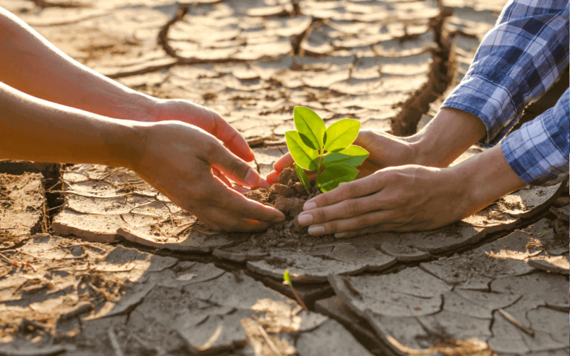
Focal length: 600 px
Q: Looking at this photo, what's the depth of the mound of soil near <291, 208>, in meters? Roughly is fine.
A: Its depth is about 0.59 meters.
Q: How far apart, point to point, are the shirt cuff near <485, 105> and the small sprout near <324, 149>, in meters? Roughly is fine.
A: About 0.19 meters, straight-line.
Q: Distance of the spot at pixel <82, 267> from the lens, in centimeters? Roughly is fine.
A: Its depth is about 55 centimeters.
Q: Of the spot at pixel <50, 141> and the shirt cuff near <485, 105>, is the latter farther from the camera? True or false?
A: True.
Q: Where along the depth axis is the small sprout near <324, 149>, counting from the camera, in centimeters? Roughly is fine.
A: Somewhere near 58 centimeters.
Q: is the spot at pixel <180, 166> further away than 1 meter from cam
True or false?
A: False.
